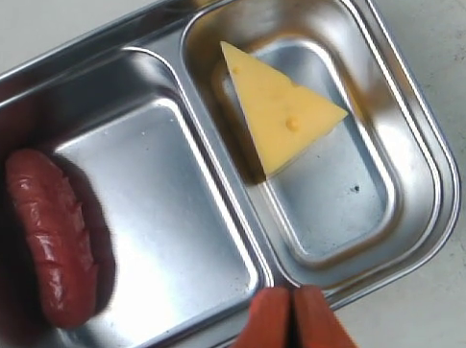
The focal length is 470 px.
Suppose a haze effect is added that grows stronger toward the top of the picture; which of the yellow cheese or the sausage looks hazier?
The yellow cheese
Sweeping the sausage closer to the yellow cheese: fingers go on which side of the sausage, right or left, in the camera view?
Left
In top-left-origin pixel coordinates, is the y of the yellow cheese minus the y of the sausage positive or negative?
Negative
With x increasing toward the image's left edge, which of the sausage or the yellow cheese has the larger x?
The sausage
